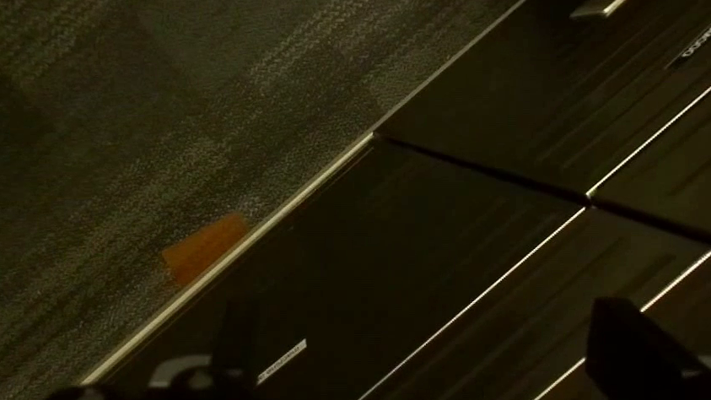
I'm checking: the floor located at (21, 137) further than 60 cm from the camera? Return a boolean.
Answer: true
